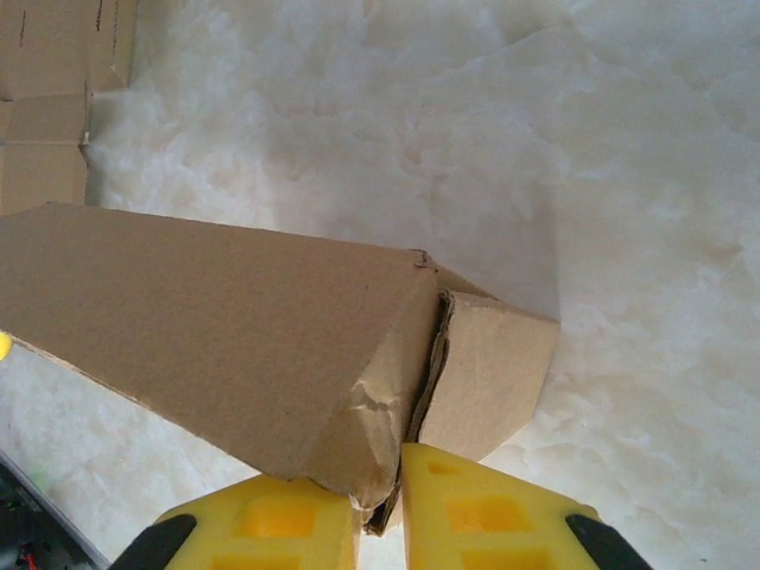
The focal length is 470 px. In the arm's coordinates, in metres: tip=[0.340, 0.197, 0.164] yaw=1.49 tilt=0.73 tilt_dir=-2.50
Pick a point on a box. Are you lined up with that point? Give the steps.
Box: pixel (203, 309)
Going straight down, the gripper lands at: (458, 426)
Offset right in the image ≈ -0.031 m
Offset up in the image ≈ 0.032 m
Image right, in the arm's axes = (cos(yaw), sin(yaw)) = (cos(1.49), sin(1.49)) = (0.081, 0.997)
Image up, in the arm's axes = (-sin(yaw), cos(yaw)) = (-0.997, 0.081)
Move = offset right × image right + offset up × image up = -0.031 × (0.081, 0.997) + 0.032 × (-0.997, 0.081) = (-0.034, -0.028) m
New position = tip + move = (0.340, 0.197) + (-0.034, -0.028) = (0.306, 0.169) m
Distance to move = √((-0.034)² + (-0.028)²) = 0.044 m
Lined up (within 0.02 m)? 0.044 ≥ 0.02, so no
